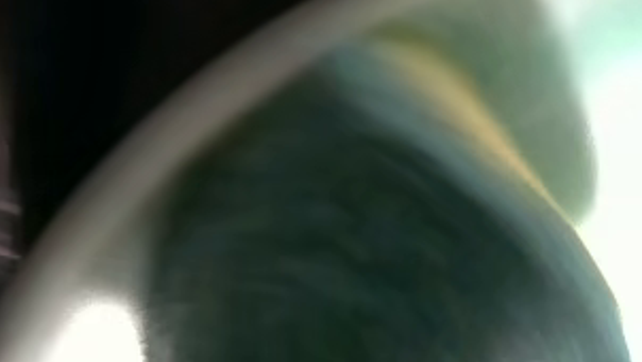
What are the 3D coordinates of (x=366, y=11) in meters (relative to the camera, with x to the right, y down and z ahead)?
(0.005, -0.021, 0.091)

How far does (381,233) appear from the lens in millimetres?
94

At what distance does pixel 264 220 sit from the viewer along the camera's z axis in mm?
92

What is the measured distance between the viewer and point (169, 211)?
0.316 feet

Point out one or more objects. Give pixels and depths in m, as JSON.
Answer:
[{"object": "dark teal cloth", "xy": [370, 273], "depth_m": 0.094}]

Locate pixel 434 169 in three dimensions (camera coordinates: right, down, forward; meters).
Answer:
(0.015, -0.001, 0.096)

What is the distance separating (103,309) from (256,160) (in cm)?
3.5

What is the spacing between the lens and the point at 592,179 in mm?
107

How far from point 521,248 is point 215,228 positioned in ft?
0.141

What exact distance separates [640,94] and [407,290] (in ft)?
0.134

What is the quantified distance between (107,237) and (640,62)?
7.6 centimetres

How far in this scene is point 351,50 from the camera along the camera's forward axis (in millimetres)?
91

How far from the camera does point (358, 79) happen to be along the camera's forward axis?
9.2cm

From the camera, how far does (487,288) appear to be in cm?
10.0

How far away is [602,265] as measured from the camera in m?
0.114
